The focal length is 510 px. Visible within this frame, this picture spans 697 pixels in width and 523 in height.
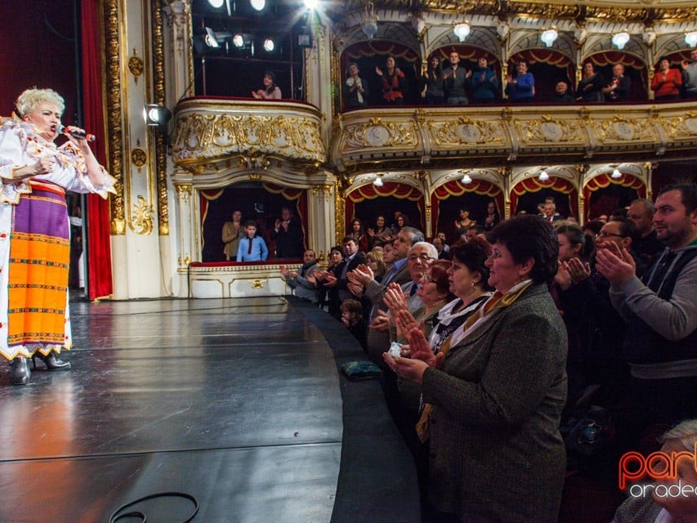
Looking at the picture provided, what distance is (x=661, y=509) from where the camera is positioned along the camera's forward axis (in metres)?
1.22

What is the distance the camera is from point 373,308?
3202mm

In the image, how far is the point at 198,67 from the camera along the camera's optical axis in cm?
1092

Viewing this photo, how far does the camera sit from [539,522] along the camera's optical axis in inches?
52.1

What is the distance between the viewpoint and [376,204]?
1195 cm

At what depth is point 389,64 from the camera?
11.1 m

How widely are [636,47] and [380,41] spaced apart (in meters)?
6.40

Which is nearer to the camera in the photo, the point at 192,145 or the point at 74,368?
the point at 74,368

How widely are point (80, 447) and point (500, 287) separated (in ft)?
5.73

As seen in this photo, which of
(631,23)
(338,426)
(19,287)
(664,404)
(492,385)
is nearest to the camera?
(492,385)

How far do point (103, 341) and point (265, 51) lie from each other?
8067mm

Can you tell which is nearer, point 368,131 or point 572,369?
point 572,369

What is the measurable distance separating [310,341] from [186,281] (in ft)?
20.3

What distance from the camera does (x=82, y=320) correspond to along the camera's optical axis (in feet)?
20.6

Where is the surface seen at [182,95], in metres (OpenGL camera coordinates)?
(-3.07, 3.08, -9.58)

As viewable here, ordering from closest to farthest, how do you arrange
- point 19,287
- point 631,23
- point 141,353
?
point 19,287, point 141,353, point 631,23

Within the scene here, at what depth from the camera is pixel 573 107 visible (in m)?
10.7

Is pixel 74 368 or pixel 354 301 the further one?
pixel 354 301

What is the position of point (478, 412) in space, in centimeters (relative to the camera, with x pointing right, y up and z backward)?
(33, -38, -129)

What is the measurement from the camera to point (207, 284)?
948 centimetres

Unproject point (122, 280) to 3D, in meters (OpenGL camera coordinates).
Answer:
(-4.10, -0.35, -9.42)

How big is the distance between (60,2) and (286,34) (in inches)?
168

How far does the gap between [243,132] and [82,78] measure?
3068 mm
